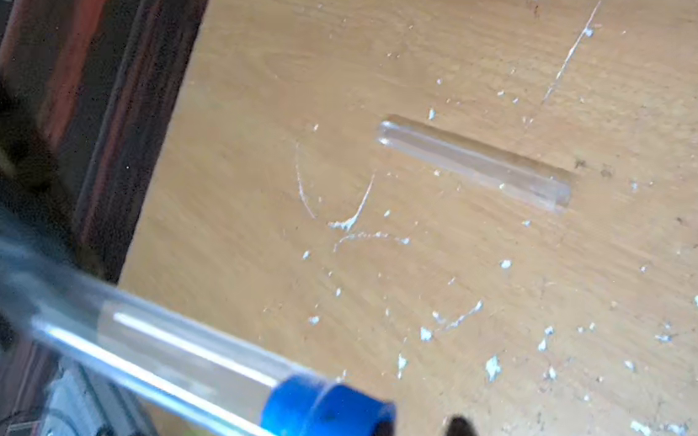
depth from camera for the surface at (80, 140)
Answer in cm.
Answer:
67.8 centimetres
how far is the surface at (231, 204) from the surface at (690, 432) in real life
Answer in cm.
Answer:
39.5 centimetres
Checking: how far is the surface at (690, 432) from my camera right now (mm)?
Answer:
245 millimetres
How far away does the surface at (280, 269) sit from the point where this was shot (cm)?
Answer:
46.9 centimetres
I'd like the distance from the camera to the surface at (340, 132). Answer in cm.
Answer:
43.2 centimetres
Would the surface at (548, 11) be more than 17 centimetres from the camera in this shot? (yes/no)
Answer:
yes
